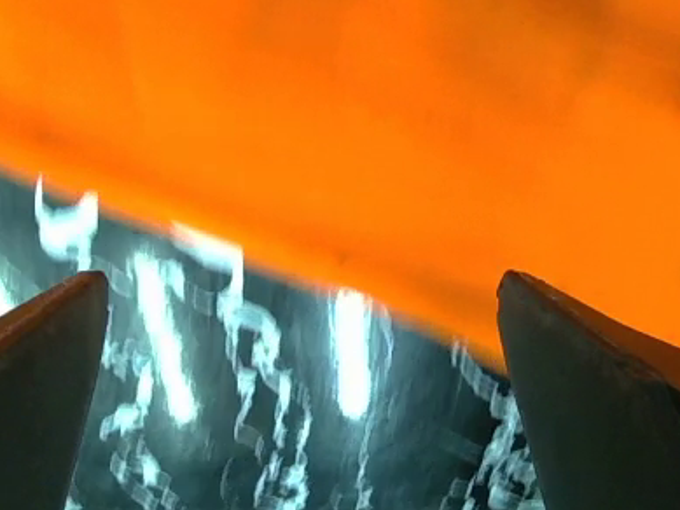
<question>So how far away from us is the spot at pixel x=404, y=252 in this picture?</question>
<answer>22.1 centimetres</answer>
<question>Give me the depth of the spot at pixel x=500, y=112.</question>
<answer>18.8 centimetres</answer>
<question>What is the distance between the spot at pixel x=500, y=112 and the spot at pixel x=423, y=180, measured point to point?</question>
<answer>3.0 centimetres</answer>
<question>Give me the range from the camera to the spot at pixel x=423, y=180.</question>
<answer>20.3 centimetres</answer>
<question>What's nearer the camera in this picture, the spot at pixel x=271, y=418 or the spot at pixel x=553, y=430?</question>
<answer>the spot at pixel x=553, y=430</answer>
